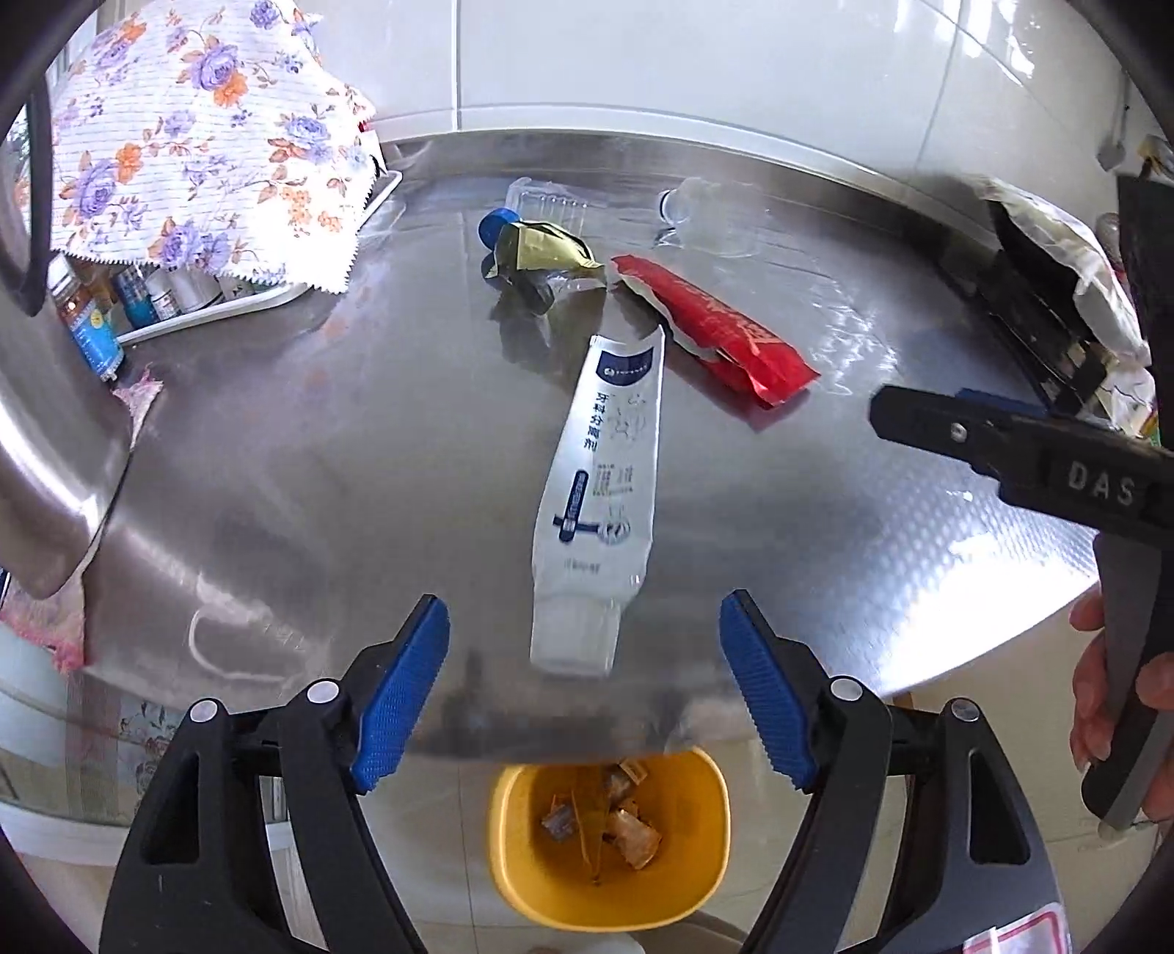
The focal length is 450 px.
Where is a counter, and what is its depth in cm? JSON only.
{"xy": [331, 470], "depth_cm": 17.4}
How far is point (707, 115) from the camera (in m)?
0.361
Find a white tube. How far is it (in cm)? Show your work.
Pixel: (600, 478)
Endpoints: (548, 474), (655, 492)
Span in pixels = sqrt((655 - 548)**2 + (492 - 474)**2) = 109 px
Physical span ~ 4.1 cm
Distance from the camera = focal length * physical span / span in pixels = 450 * 4.1 / 109 = 16.9 cm
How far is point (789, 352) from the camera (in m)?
0.221
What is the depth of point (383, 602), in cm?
14.5
